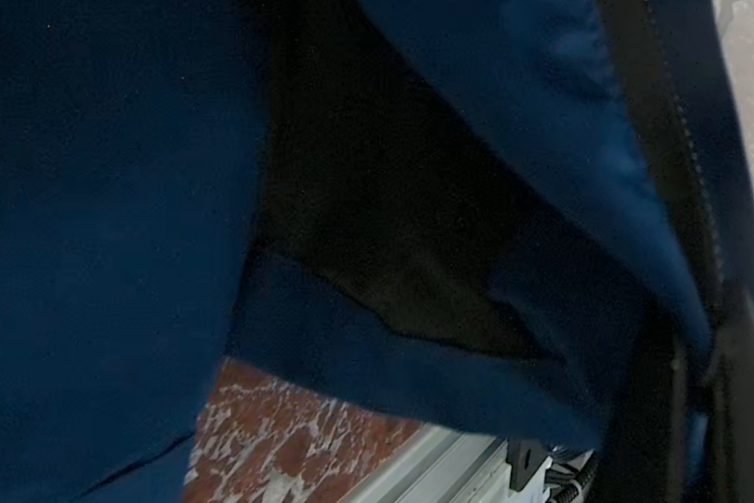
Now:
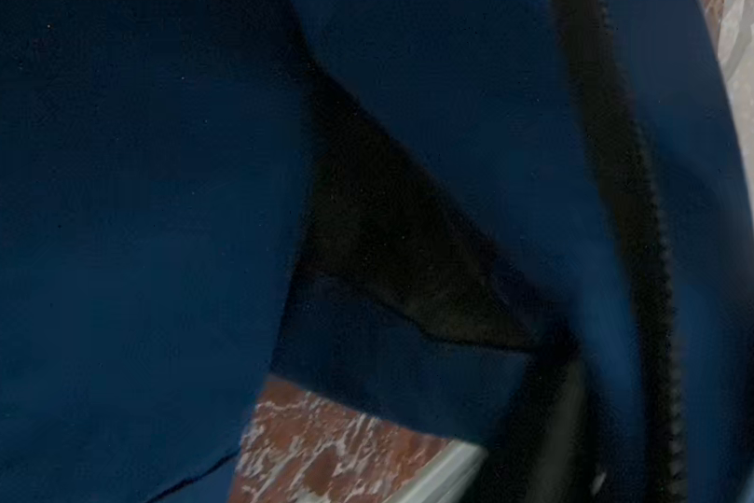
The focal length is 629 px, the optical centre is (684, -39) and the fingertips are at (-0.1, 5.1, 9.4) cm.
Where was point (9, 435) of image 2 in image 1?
out of view
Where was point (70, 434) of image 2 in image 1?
[4, 421]
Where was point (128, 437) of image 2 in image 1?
[68, 422]
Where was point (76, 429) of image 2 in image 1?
[11, 416]
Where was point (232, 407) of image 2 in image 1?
[185, 391]
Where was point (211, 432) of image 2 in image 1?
[162, 416]
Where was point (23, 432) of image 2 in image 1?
out of view
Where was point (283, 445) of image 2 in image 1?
[253, 428]
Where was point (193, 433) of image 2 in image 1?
[143, 417]
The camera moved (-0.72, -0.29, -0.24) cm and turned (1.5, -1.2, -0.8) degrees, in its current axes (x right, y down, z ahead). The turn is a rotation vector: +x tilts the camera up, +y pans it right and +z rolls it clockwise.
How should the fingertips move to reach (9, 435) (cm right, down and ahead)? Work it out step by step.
In image 1: out of view, so can't triangulate
Depth ≈ 10.7 cm
Right of the camera ≈ -11.5 cm
Down from the camera ≈ 7.5 cm
From the fingertips = (right, down, depth) - fingertips = (-11.5, 7.5, 10.7) - (-0.1, 5.1, 9.4) = (-11.4, 2.4, 1.3) cm
Between the fingers? no
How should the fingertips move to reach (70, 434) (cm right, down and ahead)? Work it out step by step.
In image 1: (4, 421)
Lens distortion: small
Corrected for the turn = (4, 421) rotated by (-1.5, 1.2, 0.8) degrees = (13, 427)
Parallax in x = 13 - 70 = -57 px
Pixels from centre = 13 - 684 = -671 px
Depth = (focal length * move right - pixels from centre * move ahead) / parallax = (629 * (-0.72) - (-671) * (-0.24)) / (-57) = (-452.88 - 161.04) / (-57) = -613.92 / (-57) = 10.8 cm
Right of the camera ≈ -10.6 cm
Down from the camera ≈ 7.6 cm
From the fingertips = (right, down, depth) - fingertips = (-10.6, 7.6, 10.8) - (-0.1, 5.1, 9.4) = (-10.5, 2.5, 1.4) cm
Between the fingers? no
